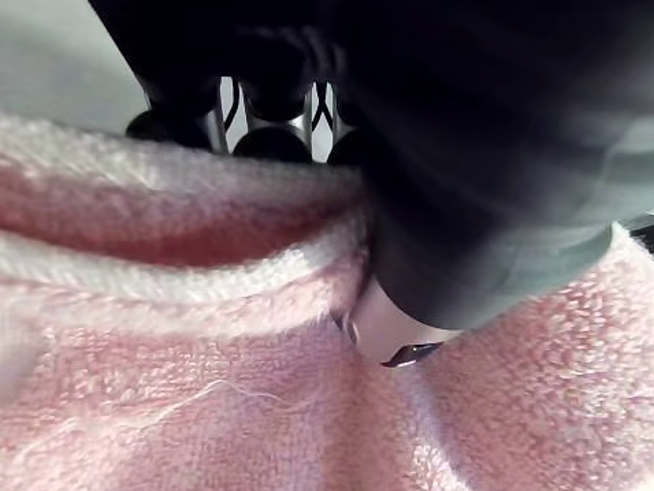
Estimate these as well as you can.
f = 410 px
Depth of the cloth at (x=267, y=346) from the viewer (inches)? 4.6 in
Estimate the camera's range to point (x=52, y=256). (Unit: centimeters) 11.1 cm
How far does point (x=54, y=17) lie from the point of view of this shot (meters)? 0.188 m
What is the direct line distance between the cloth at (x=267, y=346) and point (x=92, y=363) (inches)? 1.9 in
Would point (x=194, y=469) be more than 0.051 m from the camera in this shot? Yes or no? yes
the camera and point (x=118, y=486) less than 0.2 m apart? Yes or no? yes
